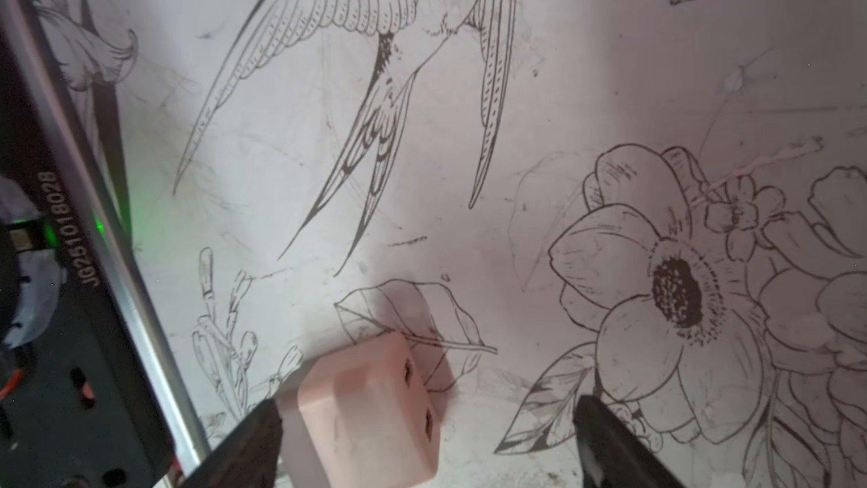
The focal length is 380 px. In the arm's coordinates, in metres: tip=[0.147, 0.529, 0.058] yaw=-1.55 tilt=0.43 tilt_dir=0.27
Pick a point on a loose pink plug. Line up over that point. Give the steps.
Loose pink plug: pixel (365, 437)
Spot straight below the gripper: (445, 348)
Gap right in the image ≈ -0.022 m
Gap up in the image ≈ -0.017 m
Image right, in the arm's axes = (cos(yaw), sin(yaw)) = (cos(-1.55), sin(-1.55)) = (0.021, -1.000)
Image up, in the arm's axes = (-sin(yaw), cos(yaw)) = (1.000, 0.021)
Move = gap right × image right + gap up × image up = -0.022 × (0.021, -1.000) + (-0.017) × (1.000, 0.021) = (-0.017, 0.022) m
Goal = tip + move = (0.147, 0.529) + (-0.017, 0.022) = (0.130, 0.551) m
Length of the move = √((-0.017)² + 0.022²) = 0.028 m
Already lined up (within 0.02 m)? 0.028 ≥ 0.02, so no
